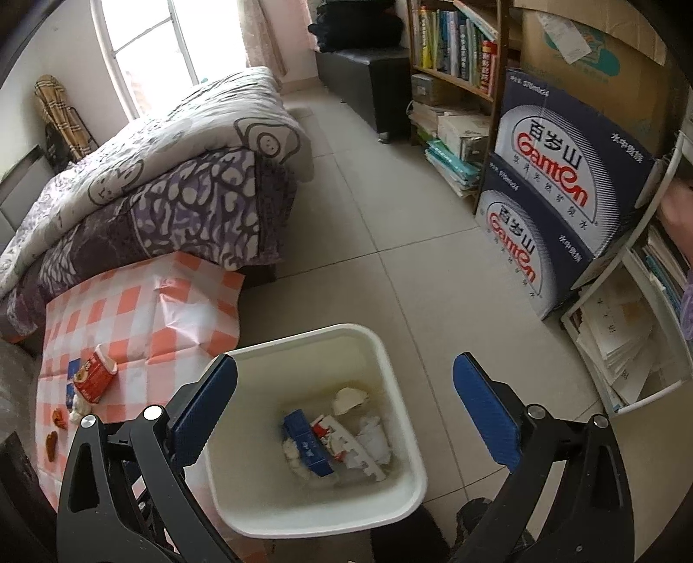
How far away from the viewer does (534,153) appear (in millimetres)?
414

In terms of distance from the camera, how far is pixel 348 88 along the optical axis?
112.2 centimetres

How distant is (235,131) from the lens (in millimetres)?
435

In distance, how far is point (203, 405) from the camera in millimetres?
76

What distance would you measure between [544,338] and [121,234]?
100.4 centimetres

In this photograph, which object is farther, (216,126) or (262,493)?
(216,126)

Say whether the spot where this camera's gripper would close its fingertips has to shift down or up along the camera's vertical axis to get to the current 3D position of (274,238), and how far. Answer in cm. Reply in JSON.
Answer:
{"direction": "up", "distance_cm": 12.8}

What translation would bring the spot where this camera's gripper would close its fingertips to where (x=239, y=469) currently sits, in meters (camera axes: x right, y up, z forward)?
(-0.140, -0.205, 0.136)

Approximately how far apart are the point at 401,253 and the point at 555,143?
48.4 cm

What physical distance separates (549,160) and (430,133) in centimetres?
53.3

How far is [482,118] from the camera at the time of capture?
68.5 cm

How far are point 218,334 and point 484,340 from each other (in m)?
0.537

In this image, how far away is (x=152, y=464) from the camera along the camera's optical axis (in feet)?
0.136

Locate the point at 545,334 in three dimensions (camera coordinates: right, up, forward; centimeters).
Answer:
(49.0, -12.5, 51.7)

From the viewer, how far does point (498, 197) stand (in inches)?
22.97

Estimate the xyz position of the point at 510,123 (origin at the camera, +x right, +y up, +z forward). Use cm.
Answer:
(37.4, 36.6, 44.3)

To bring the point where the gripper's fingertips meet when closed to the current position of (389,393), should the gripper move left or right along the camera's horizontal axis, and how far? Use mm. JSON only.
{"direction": "right", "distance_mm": 43}

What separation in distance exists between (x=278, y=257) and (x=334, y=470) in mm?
438

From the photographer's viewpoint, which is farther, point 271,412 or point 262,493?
point 271,412

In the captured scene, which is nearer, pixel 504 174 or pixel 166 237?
pixel 166 237

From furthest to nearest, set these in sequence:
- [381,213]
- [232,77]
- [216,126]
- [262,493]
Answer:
1. [232,77]
2. [381,213]
3. [216,126]
4. [262,493]

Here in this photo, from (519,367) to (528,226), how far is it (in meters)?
0.321

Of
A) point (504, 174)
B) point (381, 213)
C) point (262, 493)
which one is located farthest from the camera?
point (381, 213)

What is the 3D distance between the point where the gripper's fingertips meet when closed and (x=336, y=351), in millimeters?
209

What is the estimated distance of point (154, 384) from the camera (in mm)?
283

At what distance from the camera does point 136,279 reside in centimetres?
41.1

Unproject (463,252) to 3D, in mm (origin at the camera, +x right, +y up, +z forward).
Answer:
(321, 86, 686)
